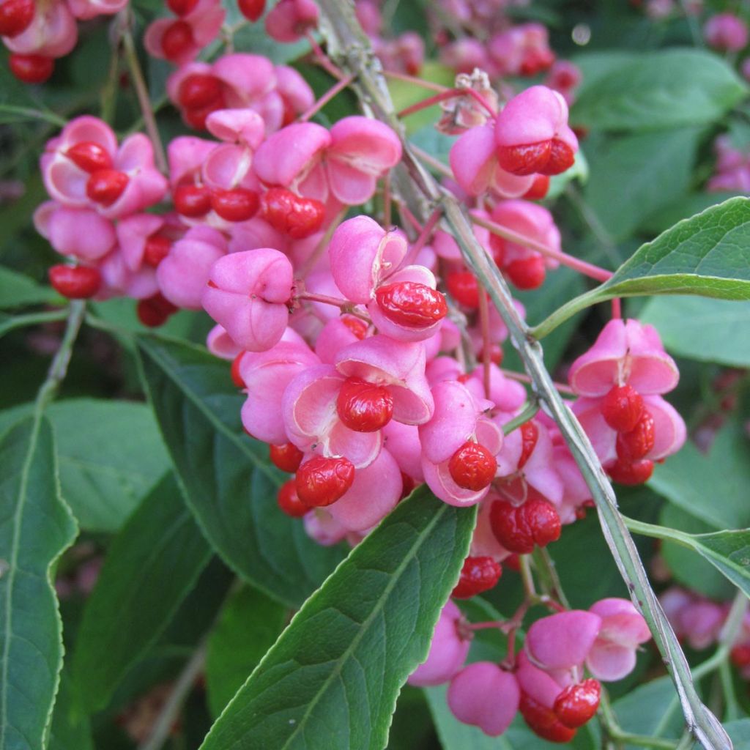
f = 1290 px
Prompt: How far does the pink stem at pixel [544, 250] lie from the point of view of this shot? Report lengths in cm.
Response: 13.8 cm

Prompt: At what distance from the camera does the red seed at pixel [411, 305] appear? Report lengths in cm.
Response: 11.9 cm

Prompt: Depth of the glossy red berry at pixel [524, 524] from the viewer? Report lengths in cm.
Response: 13.2 cm

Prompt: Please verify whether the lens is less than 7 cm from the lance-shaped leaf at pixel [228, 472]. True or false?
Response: false

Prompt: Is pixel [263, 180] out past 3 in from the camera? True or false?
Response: true

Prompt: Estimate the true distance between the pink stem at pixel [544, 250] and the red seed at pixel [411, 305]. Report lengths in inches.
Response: 1.0 in

